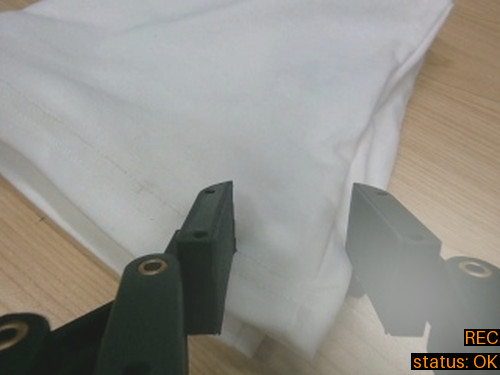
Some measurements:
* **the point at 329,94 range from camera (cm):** 13.5
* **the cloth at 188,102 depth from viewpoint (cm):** 12.7
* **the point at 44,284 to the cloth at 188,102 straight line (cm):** 7.9
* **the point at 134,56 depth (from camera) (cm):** 13.9
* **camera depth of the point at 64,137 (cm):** 10.8
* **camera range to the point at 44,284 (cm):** 11.2
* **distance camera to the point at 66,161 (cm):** 10.5
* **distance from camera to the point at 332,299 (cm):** 9.2
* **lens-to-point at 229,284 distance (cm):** 9.2
